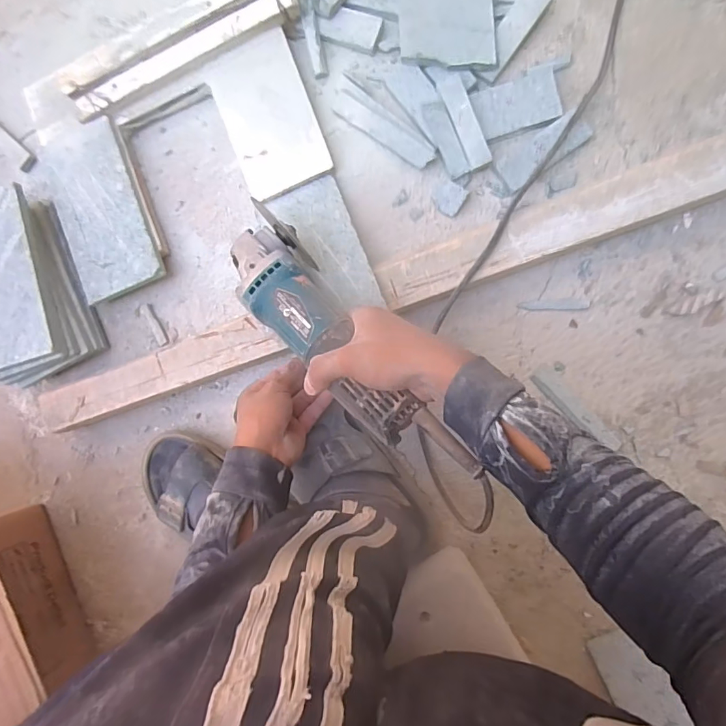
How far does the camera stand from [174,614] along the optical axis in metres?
0.211

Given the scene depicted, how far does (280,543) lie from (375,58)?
533 mm

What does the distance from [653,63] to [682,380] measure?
33.4 centimetres

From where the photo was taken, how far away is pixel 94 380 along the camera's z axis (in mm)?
537

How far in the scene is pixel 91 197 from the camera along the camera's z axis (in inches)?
21.58

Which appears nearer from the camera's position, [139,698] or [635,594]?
[139,698]

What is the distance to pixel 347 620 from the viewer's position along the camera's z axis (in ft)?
0.730

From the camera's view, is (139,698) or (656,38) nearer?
(139,698)

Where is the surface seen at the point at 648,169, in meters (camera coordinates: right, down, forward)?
(0.281, -0.190, 0.473)

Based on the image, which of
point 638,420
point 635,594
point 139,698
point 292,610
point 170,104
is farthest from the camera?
point 170,104

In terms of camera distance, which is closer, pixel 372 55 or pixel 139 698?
pixel 139 698

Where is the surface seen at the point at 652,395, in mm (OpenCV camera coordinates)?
(308, 35, 505)

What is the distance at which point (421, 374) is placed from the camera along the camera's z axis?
1.106 ft

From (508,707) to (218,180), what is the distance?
1.895 ft

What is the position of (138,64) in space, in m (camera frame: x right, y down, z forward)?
(-0.258, -0.342, 0.537)

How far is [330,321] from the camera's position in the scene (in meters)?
0.398

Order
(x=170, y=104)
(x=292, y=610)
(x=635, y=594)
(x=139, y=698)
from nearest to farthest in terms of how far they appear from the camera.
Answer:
1. (x=139, y=698)
2. (x=292, y=610)
3. (x=635, y=594)
4. (x=170, y=104)

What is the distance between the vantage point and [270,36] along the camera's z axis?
0.535 m

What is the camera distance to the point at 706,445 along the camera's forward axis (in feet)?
1.630

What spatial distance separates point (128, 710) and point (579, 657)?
499mm

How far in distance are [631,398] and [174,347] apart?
0.509 meters

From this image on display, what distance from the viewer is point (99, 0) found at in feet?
1.967

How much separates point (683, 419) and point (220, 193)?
0.579m
